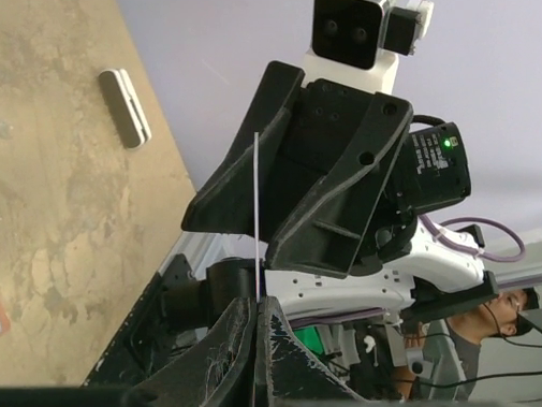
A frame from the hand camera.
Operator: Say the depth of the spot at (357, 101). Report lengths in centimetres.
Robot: 26.4 cm
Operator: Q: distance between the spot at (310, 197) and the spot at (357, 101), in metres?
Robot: 0.083 m
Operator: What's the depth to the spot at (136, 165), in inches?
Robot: 25.6 in
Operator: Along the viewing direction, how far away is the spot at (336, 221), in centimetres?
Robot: 24.7 cm
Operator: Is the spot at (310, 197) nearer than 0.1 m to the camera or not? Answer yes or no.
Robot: no
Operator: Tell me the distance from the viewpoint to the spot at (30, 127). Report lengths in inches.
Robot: 18.5 in
